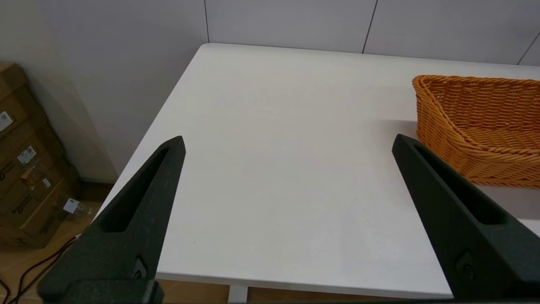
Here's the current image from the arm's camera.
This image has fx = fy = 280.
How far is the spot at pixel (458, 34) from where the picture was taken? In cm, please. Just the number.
69.2
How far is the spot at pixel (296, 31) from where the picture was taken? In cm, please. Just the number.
69.3
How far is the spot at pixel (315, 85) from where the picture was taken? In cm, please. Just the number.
58.5
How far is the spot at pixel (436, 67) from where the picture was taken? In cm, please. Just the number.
70.3
